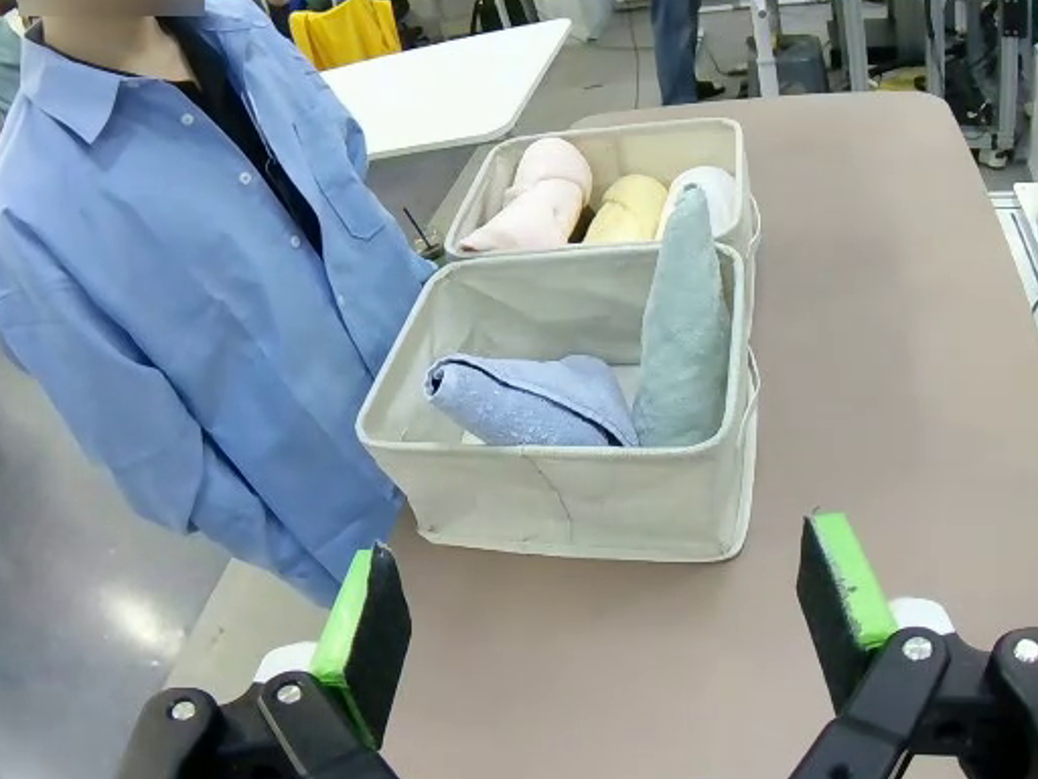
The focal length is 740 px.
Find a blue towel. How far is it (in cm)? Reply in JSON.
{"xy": [513, 402], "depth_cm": 49.7}
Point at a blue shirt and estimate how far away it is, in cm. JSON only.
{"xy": [207, 351], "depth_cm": 64.5}
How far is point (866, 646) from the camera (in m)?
0.09
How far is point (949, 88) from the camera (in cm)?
238.9
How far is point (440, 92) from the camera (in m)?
1.48
